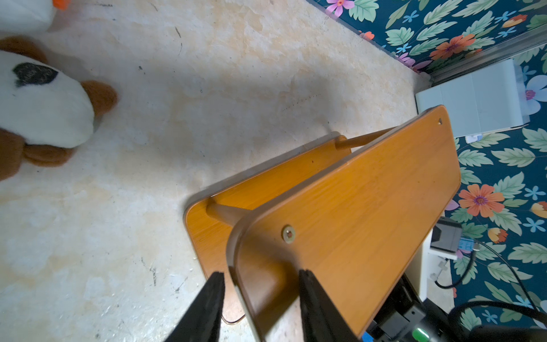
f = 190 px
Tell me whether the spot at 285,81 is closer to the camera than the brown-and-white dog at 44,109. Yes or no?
No.
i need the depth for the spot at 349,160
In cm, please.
It's 12.2 centimeters away.
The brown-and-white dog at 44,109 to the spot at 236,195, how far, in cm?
Close to 16.9 centimeters.
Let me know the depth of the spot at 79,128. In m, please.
The spot at 79,128 sits about 0.153 meters away.
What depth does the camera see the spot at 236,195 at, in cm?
Close to 23.0 centimeters.
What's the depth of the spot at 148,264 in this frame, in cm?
18.6 centimeters from the camera.
